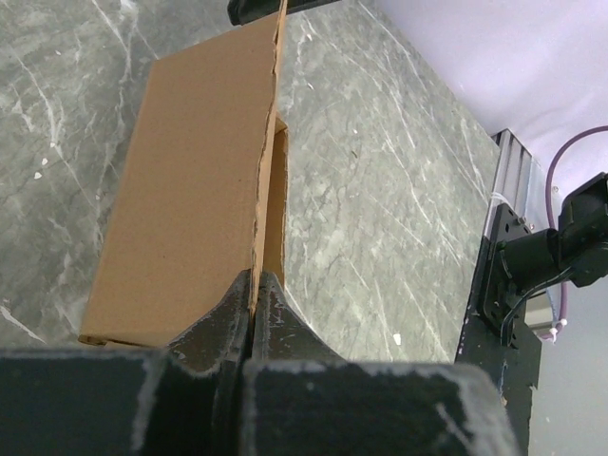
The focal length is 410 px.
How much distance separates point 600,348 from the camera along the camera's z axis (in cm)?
60.9

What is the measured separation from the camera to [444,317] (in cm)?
41.9

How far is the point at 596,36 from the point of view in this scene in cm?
57.3

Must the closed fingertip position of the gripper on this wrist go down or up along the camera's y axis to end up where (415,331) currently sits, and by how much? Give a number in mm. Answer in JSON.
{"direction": "down", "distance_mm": 77}

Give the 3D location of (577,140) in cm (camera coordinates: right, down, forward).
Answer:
(43.0, -13.9, 67.3)

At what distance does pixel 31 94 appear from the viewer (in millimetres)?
251

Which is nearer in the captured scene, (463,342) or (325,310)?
(325,310)

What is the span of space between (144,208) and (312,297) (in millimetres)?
169

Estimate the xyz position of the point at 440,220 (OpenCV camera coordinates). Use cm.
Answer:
(15.5, -0.8, 48.0)

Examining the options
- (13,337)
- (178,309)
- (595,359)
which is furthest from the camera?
(595,359)

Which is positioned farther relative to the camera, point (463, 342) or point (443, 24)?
point (443, 24)

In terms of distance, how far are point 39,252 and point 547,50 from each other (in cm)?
68.1

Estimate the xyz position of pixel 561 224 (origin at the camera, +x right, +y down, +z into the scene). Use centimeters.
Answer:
(27.6, -0.3, 45.6)

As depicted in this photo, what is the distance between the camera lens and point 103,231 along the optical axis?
24.8cm

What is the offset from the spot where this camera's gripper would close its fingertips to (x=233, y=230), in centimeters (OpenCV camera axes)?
(-1.3, -1.7, 2.0)

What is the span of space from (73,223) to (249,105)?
0.436 feet

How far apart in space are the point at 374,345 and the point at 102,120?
0.901ft

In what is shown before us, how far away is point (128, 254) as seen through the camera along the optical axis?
189 millimetres

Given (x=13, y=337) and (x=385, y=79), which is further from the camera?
(x=385, y=79)

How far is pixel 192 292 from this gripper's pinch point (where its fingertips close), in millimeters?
34

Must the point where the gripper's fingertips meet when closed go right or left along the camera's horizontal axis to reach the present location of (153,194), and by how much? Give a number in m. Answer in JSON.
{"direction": "left", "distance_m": 0.058}

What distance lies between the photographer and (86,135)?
0.865 feet

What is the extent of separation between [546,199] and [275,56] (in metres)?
0.617

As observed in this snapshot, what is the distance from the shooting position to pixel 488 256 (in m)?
0.508

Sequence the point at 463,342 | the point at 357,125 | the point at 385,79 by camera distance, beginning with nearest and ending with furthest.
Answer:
the point at 463,342, the point at 357,125, the point at 385,79

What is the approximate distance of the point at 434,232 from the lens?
464 millimetres

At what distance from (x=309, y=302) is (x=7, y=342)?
201 mm
